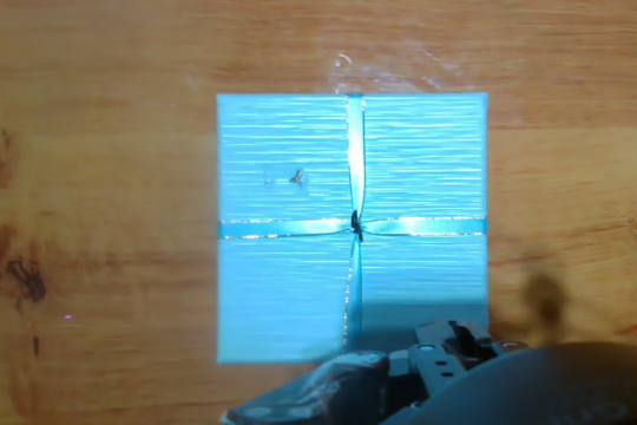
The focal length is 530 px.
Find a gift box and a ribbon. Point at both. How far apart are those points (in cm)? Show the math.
Gift box: at (353, 224), depth: about 29.3 cm
Ribbon: at (394, 226), depth: about 29.4 cm
Gap in the image plane: about 2.3 cm
Depth gap = 29.4 - 29.3 = 0.1 cm
Distance = sqrt(gap in the image plane^2 + depth gap^2) = sqrt(2.3^2 + 0.1^2) = 2.3 cm
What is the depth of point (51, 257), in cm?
37.6
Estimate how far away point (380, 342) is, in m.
0.295
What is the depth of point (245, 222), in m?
0.296
